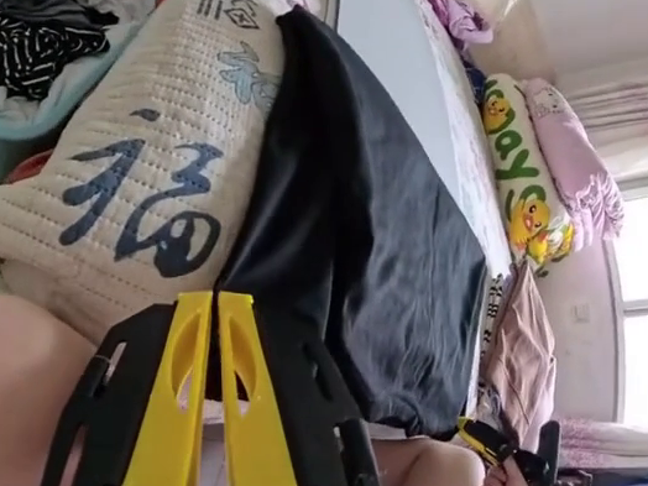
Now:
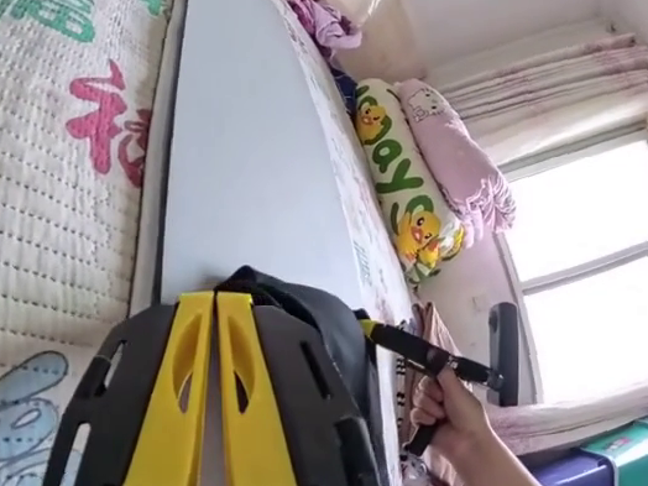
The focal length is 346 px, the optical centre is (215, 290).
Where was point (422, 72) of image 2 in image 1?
[550, 76]
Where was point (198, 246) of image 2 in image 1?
hidden
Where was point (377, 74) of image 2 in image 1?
[507, 71]
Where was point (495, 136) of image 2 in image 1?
[613, 148]
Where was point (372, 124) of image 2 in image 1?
[497, 115]
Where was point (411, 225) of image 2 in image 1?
[523, 212]
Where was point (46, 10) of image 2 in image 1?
out of view
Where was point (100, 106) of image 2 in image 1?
hidden
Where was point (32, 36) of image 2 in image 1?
out of view
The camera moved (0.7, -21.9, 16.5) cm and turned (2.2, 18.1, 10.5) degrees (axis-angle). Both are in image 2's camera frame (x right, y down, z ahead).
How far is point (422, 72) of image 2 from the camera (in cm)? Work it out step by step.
Match in image 1: (550, 76)
Lens distortion: too large to triangulate
Depth by eye ≈ 201.0 cm
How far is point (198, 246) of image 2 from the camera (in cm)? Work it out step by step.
Match in image 1: hidden, so can't triangulate
Depth by eye ≈ 23.6 cm
